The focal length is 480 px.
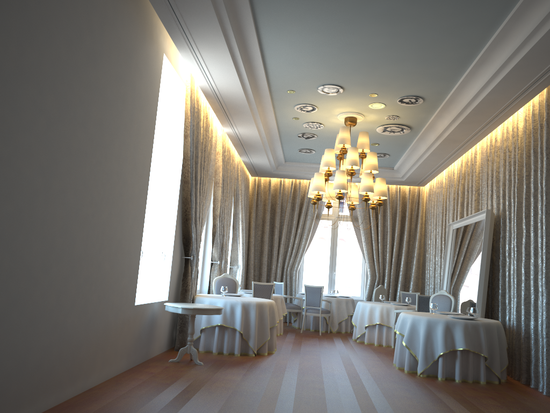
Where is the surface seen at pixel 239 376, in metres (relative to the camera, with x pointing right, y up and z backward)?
(-0.44, -2.08, -5.84)

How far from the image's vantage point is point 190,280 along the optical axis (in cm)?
764

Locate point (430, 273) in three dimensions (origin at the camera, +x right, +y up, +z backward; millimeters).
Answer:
(4061, -1747, -12441)

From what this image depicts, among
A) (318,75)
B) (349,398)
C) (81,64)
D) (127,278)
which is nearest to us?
(81,64)

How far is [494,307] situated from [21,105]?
7.60m

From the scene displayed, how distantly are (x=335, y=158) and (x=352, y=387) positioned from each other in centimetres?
733

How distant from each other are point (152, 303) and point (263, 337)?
1979 mm

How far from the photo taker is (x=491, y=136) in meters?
8.72

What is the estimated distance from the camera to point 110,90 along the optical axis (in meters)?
4.81

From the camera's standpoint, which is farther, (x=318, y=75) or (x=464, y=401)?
(x=318, y=75)

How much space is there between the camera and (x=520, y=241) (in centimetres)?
734

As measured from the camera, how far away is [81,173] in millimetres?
4316

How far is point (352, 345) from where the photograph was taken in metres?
9.49

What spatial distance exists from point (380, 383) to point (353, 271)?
1416 cm

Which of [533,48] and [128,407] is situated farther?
[533,48]

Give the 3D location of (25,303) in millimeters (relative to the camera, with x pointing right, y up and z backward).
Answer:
(-1880, -727, -3590)

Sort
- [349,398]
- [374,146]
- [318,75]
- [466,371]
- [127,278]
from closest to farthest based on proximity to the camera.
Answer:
[349,398] → [127,278] → [466,371] → [318,75] → [374,146]

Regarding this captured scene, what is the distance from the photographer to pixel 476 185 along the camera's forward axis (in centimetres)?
943

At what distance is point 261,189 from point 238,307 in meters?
6.97

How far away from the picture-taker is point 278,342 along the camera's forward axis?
9.14 metres

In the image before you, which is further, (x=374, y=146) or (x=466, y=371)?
(x=374, y=146)

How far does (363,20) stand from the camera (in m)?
5.65

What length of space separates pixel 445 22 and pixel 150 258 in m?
5.20
